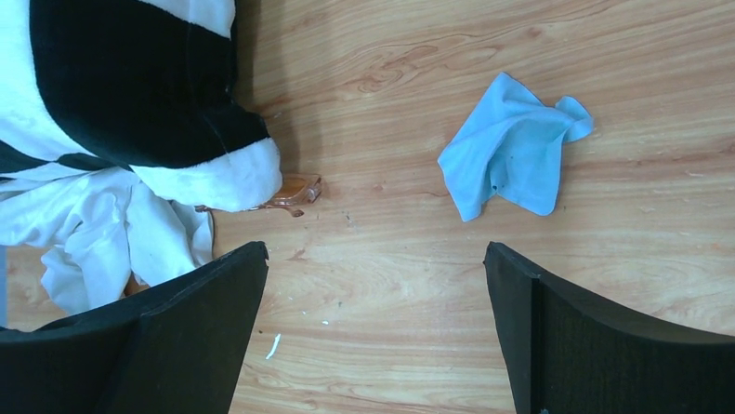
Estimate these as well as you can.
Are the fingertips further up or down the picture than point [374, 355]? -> up
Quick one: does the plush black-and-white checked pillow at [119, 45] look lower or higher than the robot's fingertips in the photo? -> higher
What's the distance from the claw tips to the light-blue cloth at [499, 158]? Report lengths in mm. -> 191 mm
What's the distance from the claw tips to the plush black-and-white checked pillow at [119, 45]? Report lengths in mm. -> 299 mm
